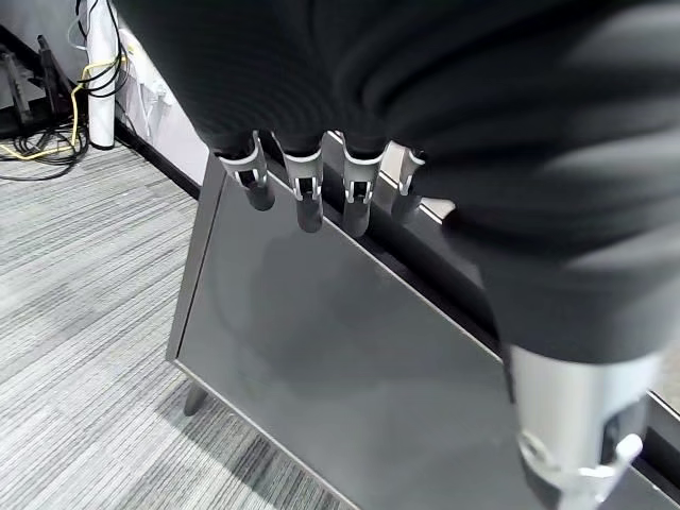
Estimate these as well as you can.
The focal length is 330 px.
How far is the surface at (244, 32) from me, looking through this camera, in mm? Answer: about 57 millimeters
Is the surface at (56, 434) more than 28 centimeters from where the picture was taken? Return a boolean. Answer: true
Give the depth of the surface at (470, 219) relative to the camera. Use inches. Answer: about 2.7 inches
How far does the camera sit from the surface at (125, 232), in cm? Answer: about 76.5 centimeters
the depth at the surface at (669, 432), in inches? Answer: about 7.9 inches
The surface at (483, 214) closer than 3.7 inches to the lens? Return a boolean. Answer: true
